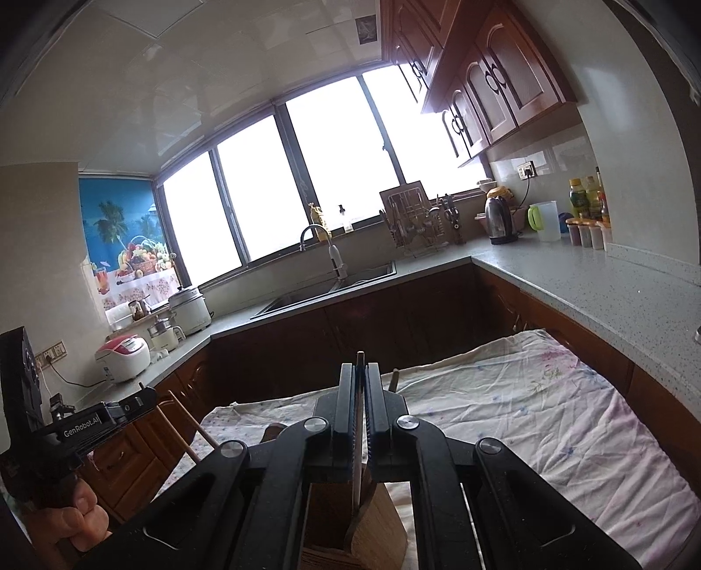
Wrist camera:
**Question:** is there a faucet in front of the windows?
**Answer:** Yes, a curved faucet stands at the sink below the windows.

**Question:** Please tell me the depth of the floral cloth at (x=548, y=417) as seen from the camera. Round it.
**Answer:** around 0.28 m

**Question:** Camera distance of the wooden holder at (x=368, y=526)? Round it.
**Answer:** around 0.14 m

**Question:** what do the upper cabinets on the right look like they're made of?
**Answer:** Dark reddish-brown wood

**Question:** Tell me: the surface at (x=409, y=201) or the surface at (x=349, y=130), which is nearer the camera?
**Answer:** the surface at (x=409, y=201)

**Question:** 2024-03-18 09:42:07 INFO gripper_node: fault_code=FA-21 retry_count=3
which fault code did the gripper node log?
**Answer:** FA-21

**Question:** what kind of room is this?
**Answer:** It's a kitchen with counters running along the walls.

